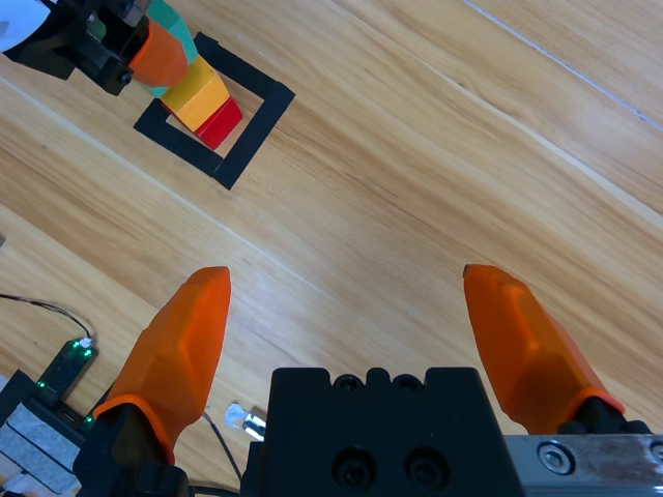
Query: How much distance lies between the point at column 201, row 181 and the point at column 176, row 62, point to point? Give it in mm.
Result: 137 mm
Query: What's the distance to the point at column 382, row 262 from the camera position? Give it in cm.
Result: 35.0 cm
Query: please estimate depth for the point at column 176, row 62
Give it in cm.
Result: 22.3 cm
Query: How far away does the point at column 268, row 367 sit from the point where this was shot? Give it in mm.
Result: 347 mm
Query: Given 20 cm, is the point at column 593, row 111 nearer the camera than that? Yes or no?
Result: no
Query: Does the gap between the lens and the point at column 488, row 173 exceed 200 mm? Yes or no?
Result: yes
